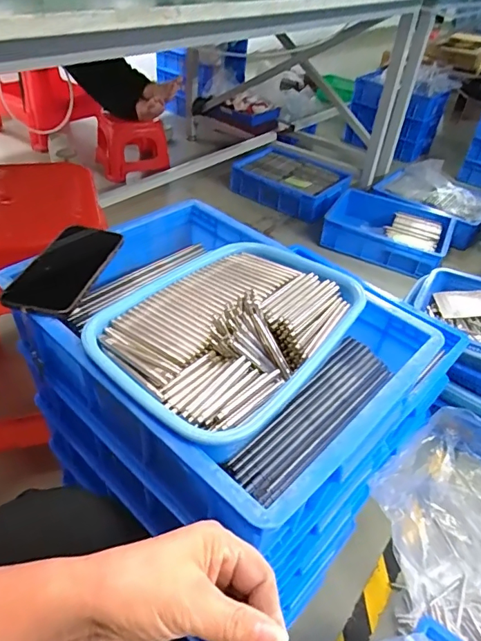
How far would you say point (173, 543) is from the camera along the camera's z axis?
28.0cm

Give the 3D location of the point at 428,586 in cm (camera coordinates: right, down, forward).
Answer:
(30.8, 43.6, 75.8)

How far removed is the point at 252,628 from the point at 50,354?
0.364m

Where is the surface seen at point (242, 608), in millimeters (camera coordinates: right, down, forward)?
(1, 166, 267)

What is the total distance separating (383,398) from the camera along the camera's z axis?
42.6cm

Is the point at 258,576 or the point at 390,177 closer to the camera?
the point at 258,576

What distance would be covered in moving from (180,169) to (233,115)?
65.0 centimetres

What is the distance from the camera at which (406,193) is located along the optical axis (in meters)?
1.734

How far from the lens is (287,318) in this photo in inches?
19.74

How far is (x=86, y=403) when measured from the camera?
50.8 centimetres

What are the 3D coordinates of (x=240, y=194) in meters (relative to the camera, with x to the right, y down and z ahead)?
(-0.001, -0.501, 1.840)

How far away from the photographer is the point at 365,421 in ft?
1.350

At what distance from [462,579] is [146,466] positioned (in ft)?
2.045

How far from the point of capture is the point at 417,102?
6.830 feet

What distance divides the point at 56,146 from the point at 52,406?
154.9 centimetres

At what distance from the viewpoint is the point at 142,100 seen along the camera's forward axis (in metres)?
1.721

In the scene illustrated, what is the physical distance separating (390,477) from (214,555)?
62.4 cm

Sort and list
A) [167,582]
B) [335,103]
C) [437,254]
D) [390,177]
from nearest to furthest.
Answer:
1. [167,582]
2. [437,254]
3. [390,177]
4. [335,103]

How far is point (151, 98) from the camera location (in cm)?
170.1

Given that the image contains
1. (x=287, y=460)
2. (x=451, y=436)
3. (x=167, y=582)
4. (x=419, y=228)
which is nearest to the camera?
(x=167, y=582)

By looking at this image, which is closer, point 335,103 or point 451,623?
point 451,623

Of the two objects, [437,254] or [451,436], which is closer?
[451,436]

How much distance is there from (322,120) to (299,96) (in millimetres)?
274
